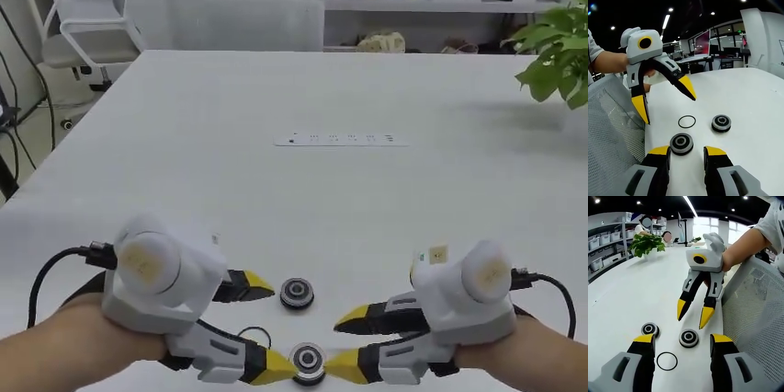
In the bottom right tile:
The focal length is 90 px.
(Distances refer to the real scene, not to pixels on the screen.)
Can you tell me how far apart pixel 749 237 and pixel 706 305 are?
25.2cm

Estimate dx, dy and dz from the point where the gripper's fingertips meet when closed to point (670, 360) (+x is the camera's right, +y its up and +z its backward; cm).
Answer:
(-3.7, -7.6, -2.2)

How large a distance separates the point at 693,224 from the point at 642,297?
5539 millimetres

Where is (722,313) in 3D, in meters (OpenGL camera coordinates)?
(0.130, -0.068, -0.279)

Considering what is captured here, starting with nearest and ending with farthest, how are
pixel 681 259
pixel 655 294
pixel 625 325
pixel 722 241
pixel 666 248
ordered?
pixel 722 241
pixel 625 325
pixel 655 294
pixel 681 259
pixel 666 248

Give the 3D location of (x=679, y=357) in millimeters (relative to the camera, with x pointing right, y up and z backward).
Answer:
(-14, -131, -143)

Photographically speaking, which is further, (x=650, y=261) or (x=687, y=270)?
(x=650, y=261)

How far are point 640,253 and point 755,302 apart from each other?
88.6cm

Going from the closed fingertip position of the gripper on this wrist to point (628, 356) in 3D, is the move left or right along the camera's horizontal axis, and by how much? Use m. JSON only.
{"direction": "left", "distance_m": 0.054}

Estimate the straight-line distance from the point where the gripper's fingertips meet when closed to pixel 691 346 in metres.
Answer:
0.069

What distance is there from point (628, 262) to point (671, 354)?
112.7cm

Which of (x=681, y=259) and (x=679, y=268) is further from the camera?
(x=681, y=259)

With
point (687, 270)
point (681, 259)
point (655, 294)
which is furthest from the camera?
point (681, 259)

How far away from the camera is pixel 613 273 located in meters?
0.589

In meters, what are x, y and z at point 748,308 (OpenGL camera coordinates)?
(0.169, -0.037, -0.188)

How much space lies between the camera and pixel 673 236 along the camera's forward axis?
4201 mm

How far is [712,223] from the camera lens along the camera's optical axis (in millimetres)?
3661

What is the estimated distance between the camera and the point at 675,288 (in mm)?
350

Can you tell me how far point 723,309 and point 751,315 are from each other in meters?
0.125

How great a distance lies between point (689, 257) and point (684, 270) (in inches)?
13.75

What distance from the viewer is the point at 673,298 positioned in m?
0.297

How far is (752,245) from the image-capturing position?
0.175m

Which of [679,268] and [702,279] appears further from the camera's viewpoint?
[679,268]

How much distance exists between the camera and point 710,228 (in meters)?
3.872

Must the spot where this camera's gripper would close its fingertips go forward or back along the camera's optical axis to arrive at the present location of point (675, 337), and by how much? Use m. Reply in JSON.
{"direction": "forward", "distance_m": 0.069}

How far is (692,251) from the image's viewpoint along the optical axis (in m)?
0.151

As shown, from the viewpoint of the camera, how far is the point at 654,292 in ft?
1.070
